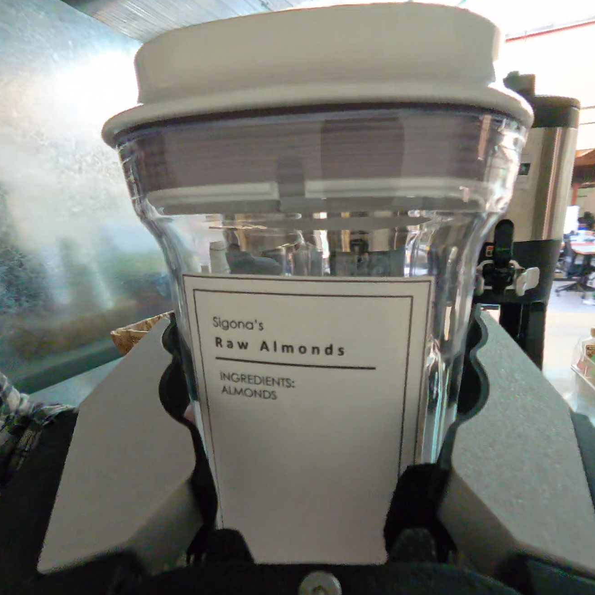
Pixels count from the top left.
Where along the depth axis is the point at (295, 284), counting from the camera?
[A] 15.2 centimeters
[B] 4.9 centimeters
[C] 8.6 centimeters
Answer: [C] 8.6 centimeters
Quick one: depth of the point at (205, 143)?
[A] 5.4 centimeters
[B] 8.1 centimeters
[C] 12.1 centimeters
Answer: [B] 8.1 centimeters
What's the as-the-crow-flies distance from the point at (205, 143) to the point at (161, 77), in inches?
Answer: 0.7 inches.
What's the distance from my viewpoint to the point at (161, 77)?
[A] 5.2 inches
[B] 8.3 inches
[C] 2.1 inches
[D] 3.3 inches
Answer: [D] 3.3 inches
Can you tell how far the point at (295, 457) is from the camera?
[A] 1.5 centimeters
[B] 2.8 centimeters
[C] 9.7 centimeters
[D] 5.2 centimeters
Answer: [C] 9.7 centimeters
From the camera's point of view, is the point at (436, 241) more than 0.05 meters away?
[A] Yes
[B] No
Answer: [A] Yes
